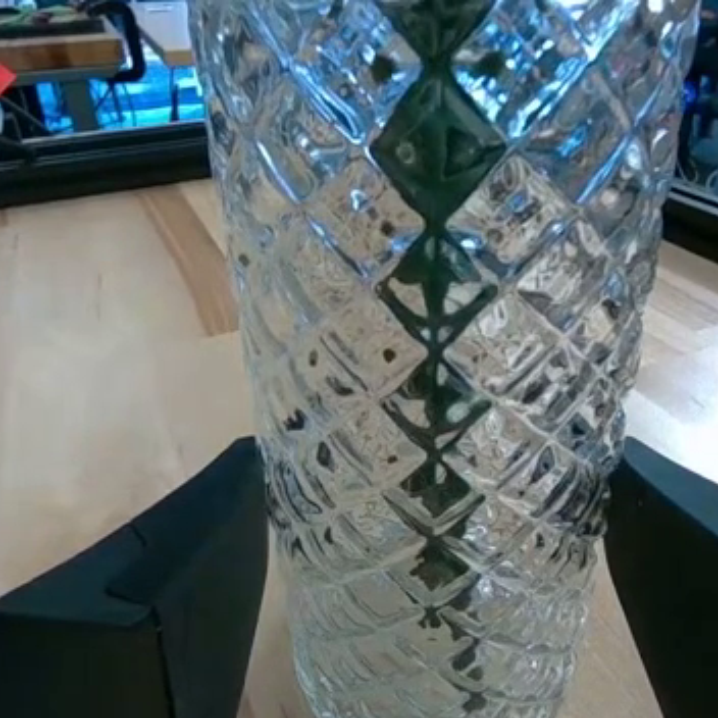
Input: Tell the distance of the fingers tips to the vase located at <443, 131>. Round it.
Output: Approx. 6 centimetres
